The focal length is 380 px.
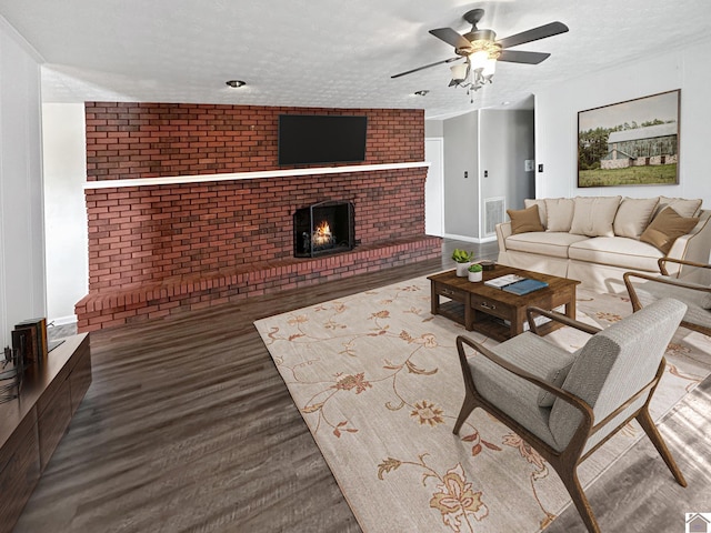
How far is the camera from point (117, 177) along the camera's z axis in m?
4.30

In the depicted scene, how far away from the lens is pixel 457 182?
297 inches

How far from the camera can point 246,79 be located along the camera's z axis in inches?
151

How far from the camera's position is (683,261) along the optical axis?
322cm

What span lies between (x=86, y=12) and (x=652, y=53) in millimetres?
5319

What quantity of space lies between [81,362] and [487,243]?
6.47 m

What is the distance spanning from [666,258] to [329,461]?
11.3 feet

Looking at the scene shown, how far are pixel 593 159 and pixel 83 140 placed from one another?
6.27 meters

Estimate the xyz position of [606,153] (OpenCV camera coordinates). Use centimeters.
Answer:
(328, -148, 494)

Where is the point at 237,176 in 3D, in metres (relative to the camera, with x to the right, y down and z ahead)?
(-1.52, -1.16, 4.85)

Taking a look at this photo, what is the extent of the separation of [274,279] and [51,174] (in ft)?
8.87

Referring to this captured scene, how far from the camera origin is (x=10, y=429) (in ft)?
4.80

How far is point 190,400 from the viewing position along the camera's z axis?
2.42m

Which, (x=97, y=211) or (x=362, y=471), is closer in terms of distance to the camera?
(x=362, y=471)

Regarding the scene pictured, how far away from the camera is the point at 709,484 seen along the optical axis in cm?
157

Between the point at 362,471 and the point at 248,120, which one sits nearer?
the point at 362,471

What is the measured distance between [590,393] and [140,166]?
4821 mm

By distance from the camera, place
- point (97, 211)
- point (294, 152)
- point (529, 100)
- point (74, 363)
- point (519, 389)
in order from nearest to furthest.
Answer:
point (519, 389), point (74, 363), point (97, 211), point (294, 152), point (529, 100)

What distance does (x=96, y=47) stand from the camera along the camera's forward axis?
280 cm

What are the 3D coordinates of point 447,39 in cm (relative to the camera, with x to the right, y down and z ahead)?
(65, -160, 266)

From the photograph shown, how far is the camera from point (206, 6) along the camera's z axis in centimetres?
235

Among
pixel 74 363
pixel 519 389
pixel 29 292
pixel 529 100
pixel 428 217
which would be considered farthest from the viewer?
pixel 428 217

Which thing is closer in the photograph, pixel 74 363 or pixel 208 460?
pixel 208 460
